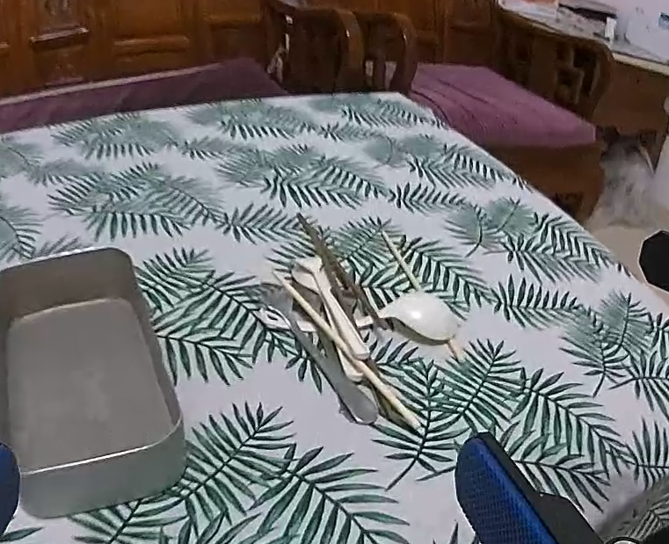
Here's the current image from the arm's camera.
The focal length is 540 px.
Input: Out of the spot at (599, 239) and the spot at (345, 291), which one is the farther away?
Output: the spot at (599, 239)
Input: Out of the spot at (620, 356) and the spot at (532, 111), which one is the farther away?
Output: the spot at (532, 111)
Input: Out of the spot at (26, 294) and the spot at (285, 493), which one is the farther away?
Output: the spot at (26, 294)
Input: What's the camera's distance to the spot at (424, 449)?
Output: approximately 14.5 inches
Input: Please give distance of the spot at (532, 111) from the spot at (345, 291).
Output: approximately 42.0 inches
